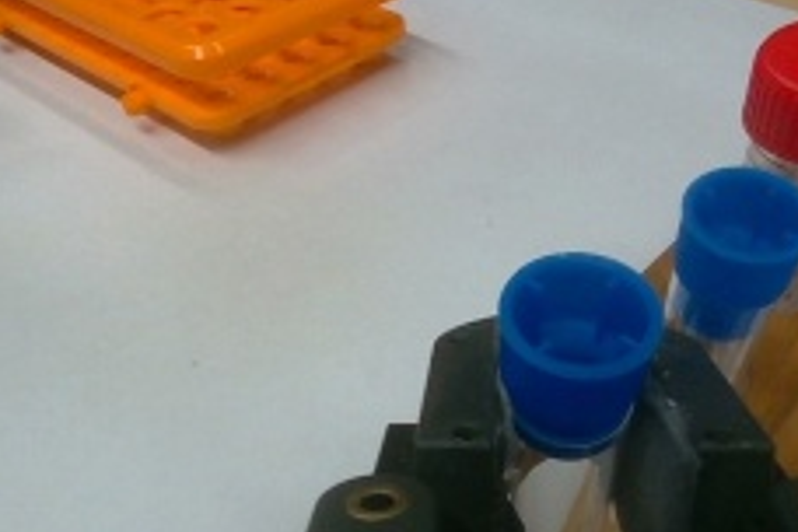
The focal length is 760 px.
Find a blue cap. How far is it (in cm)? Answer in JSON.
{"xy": [582, 306], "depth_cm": 8.7}
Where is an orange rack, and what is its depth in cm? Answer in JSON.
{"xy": [211, 19], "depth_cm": 31.7}
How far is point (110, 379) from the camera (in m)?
0.241
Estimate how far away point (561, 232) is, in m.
0.289
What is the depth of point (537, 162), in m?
0.322
